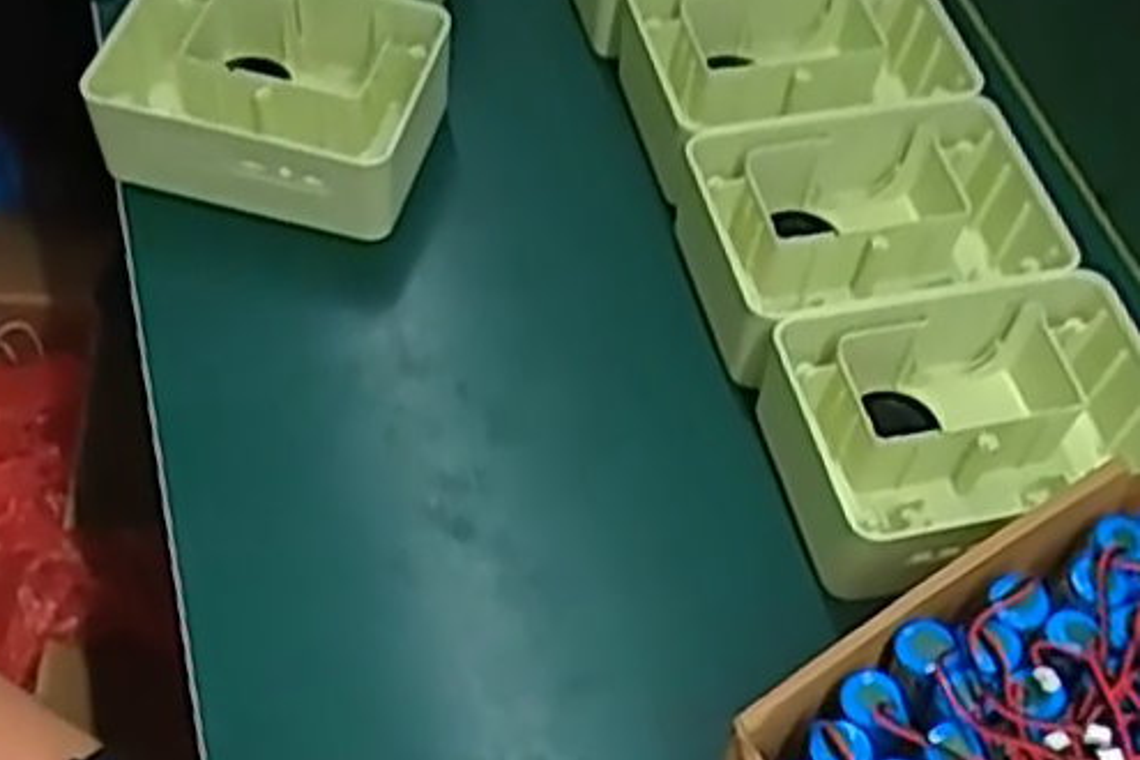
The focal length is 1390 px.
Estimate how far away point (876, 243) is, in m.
0.572
